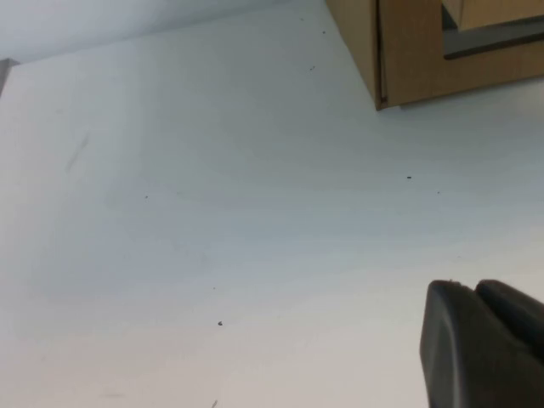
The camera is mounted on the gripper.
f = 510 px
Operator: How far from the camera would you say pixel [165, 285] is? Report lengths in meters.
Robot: I'd estimate 0.289 m.
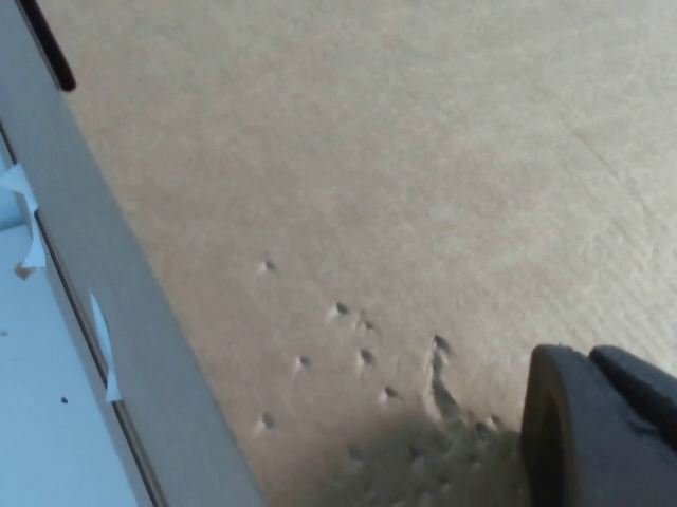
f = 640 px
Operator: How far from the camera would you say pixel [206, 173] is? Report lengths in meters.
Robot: I'd estimate 0.142 m.
